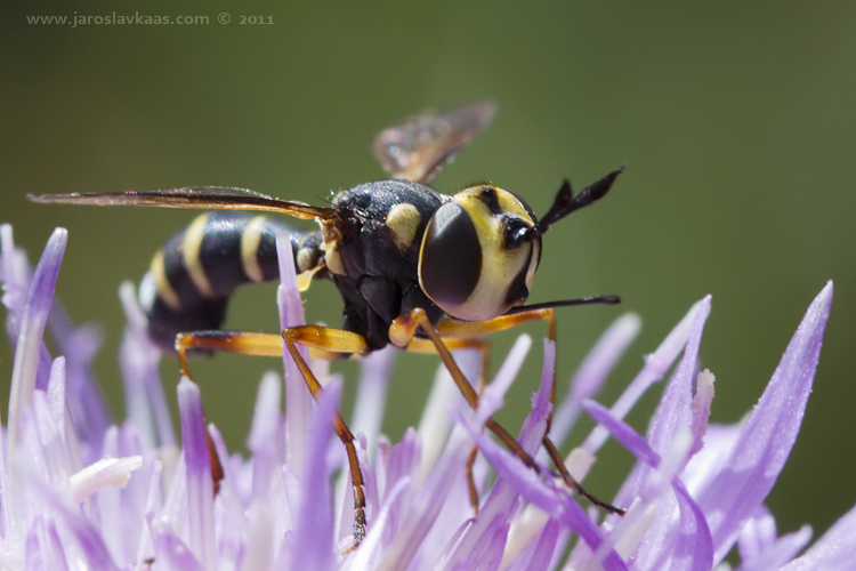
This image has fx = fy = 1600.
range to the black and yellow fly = 35 millimeters
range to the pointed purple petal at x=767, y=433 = 29 millimeters
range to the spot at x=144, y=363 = 39 millimeters
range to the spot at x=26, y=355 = 31 millimeters
